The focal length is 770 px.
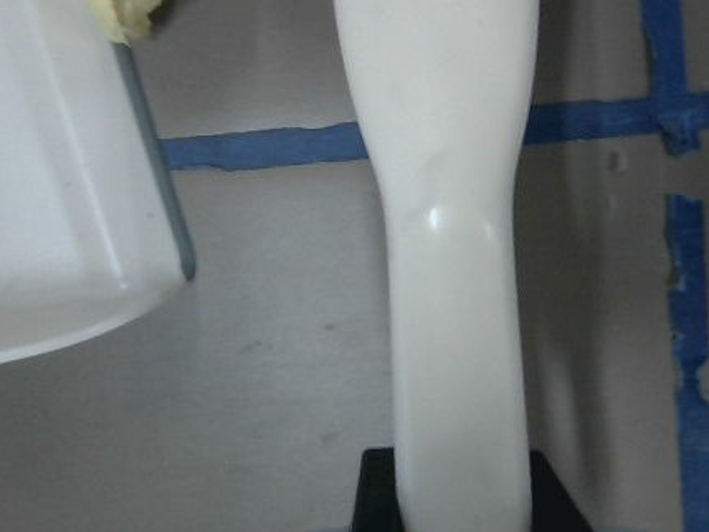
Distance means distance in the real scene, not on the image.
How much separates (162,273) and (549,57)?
0.413 ft

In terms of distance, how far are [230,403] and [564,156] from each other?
121mm

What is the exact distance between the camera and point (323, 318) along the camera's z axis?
0.734 feet

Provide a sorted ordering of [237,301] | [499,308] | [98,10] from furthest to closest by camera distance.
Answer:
[237,301] → [98,10] → [499,308]

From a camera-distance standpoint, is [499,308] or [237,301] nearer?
[499,308]

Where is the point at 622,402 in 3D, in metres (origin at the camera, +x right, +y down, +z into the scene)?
(0.074, 0.038, 0.213)

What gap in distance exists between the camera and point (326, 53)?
0.682ft

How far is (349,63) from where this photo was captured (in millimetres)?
138

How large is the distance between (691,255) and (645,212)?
17mm

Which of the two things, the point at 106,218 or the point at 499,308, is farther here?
the point at 106,218

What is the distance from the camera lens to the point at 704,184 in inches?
7.77

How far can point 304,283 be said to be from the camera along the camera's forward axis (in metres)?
0.223

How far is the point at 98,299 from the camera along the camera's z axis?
235 millimetres

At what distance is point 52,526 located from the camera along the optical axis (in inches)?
9.95

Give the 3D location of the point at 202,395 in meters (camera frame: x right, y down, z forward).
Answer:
(-0.045, 0.039, 0.235)

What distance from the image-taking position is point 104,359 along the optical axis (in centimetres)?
23.8

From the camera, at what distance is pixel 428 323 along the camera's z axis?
0.131m

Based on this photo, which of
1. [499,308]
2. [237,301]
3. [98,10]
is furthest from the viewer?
[237,301]

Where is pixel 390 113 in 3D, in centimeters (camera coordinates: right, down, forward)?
(0.6, -2.7, 13.3)

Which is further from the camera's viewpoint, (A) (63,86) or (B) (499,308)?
(A) (63,86)

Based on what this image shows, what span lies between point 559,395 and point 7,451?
0.171 m

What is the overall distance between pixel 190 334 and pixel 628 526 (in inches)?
5.43

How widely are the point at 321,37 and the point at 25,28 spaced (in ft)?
0.283
